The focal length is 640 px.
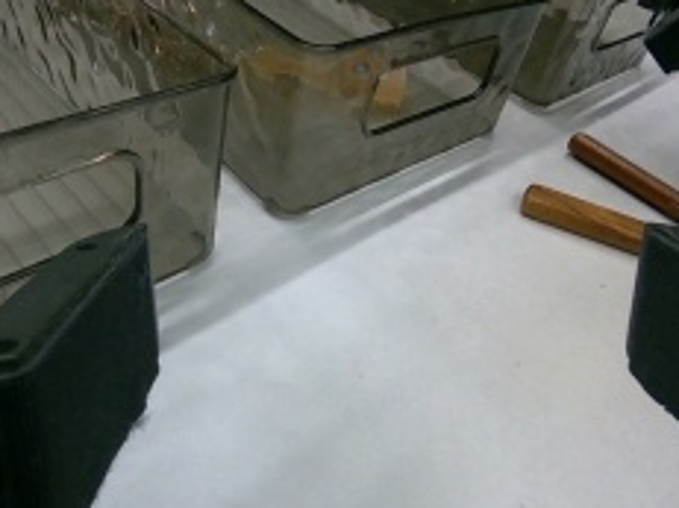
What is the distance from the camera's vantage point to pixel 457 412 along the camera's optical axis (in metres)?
0.21

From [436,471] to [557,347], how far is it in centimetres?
7.4

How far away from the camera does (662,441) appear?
0.21 m

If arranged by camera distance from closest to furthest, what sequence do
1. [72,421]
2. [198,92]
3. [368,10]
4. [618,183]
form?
[72,421] < [198,92] < [618,183] < [368,10]

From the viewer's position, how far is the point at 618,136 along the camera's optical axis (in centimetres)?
36.6

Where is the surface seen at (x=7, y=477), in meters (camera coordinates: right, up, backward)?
(-0.034, -0.023, -0.066)

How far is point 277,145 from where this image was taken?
236mm

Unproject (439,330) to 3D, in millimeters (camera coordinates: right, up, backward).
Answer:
(36, -27, -230)

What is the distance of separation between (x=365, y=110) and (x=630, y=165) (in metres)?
0.16

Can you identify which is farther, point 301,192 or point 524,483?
point 301,192

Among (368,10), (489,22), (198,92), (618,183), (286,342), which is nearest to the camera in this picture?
(198,92)

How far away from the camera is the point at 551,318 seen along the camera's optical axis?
9.65 inches

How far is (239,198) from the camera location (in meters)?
0.26

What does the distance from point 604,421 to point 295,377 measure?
104 millimetres

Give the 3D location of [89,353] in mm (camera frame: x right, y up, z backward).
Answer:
(-29, -12, -76)

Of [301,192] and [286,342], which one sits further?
[301,192]

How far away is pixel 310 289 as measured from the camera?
0.23 metres

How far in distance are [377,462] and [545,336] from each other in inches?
3.42

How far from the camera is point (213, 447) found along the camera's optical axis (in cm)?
18.2

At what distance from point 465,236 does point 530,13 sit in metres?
0.11

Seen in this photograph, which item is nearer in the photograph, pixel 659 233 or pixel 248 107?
pixel 659 233

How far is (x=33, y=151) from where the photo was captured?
0.493 feet

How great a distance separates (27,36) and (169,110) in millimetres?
163
